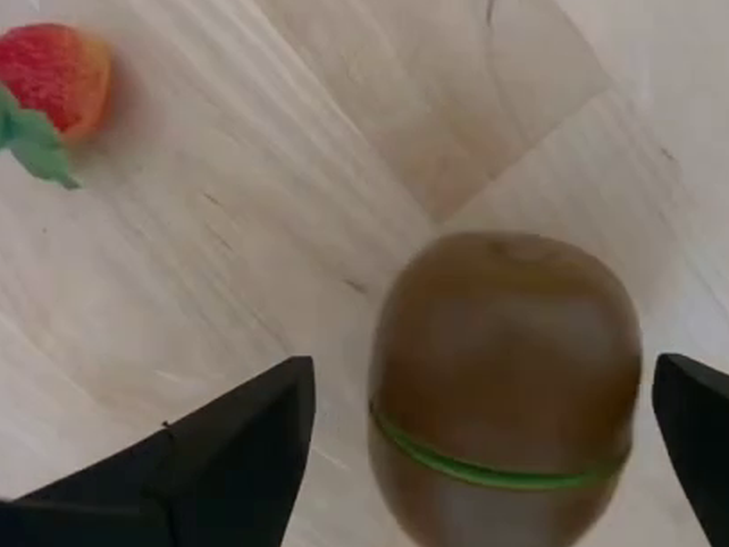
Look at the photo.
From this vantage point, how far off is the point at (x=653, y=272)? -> I'd estimate 0.14 m.
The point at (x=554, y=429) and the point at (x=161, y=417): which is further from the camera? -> I think the point at (x=161, y=417).
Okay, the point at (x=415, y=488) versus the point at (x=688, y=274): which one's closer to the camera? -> Looks like the point at (x=415, y=488).
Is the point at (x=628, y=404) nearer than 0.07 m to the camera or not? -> no
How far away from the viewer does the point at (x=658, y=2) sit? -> It's 0.12 m away.
